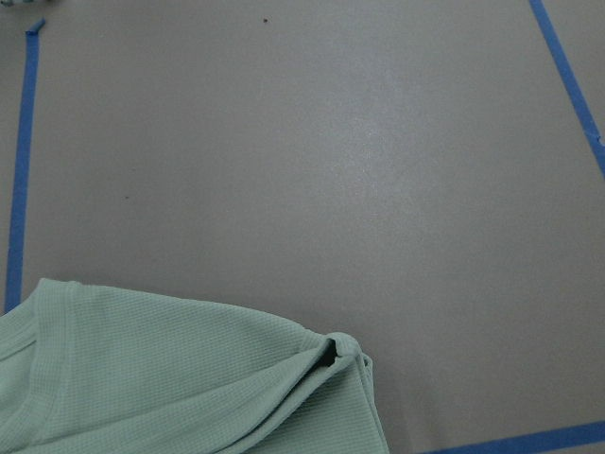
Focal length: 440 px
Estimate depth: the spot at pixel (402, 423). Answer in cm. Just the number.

24.4

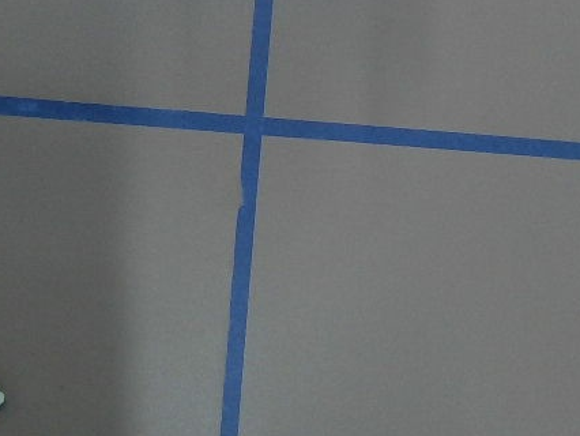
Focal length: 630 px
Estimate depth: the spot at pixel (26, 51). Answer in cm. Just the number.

32.5

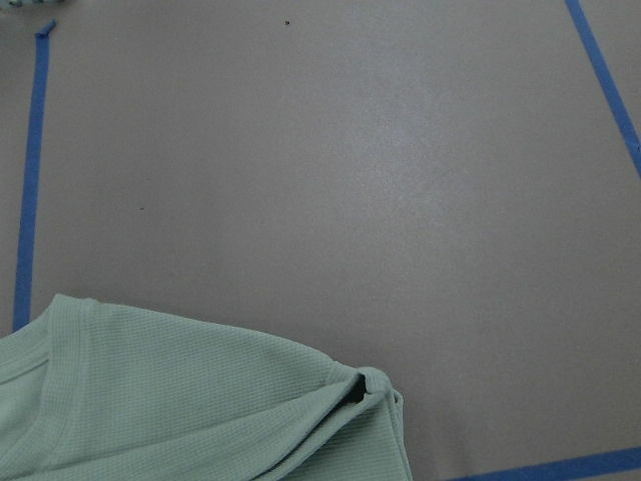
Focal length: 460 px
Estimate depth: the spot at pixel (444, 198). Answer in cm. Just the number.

29.5

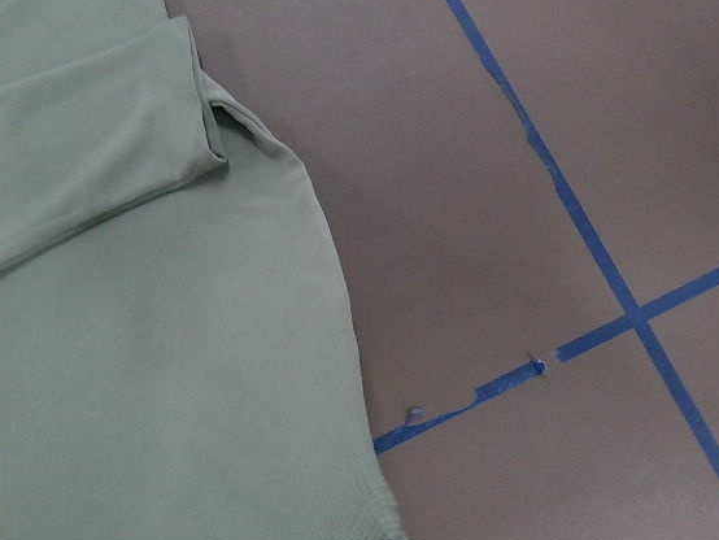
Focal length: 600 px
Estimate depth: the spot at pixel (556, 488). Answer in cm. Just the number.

39.1

